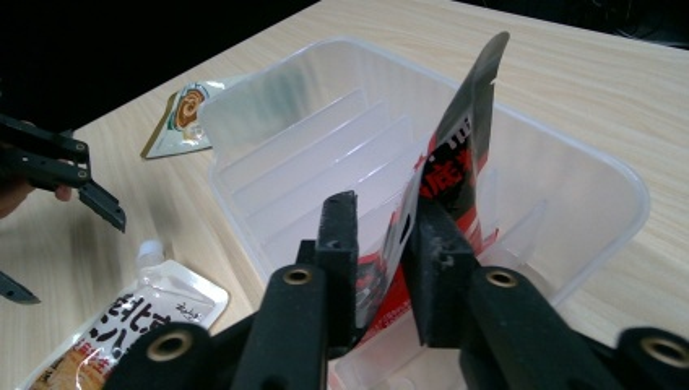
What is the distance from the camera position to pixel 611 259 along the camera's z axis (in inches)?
8.19

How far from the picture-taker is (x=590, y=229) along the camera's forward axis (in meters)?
0.163

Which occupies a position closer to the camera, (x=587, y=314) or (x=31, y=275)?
(x=587, y=314)

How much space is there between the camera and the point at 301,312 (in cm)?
6.0

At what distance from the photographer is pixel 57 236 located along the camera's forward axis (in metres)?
0.337

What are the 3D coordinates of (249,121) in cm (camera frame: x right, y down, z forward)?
(-7.1, -5.5, 26.4)

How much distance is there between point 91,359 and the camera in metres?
0.220

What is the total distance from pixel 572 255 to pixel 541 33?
0.300 m

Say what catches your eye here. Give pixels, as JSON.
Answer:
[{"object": "red pouch", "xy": [454, 153]}]

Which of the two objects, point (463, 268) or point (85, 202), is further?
point (85, 202)

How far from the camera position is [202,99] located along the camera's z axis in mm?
411

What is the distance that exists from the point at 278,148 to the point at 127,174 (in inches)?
9.03

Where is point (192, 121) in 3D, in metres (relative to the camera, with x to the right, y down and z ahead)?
(-0.169, -0.083, 0.394)

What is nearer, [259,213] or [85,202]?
[259,213]

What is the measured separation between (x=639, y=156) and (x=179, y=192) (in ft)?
1.245

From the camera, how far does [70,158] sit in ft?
0.869

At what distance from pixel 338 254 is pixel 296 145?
0.612 ft

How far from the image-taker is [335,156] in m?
0.249
